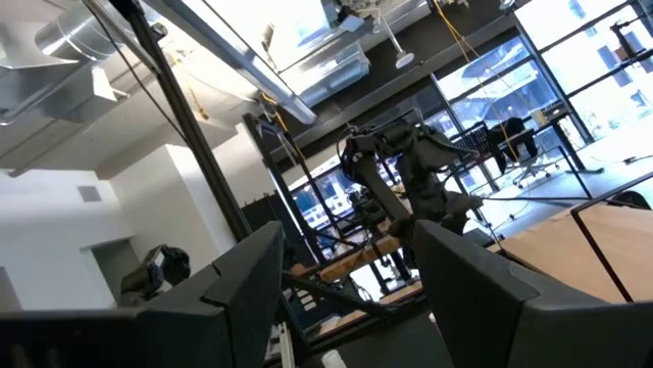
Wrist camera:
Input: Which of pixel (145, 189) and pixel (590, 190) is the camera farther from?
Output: pixel (145, 189)
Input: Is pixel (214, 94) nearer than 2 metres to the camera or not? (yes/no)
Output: No
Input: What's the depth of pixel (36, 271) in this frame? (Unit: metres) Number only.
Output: 2.82
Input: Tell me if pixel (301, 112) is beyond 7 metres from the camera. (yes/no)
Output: No
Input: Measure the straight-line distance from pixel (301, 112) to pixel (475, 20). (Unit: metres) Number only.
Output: 2.32
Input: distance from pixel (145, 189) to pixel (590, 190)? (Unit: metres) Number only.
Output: 4.50
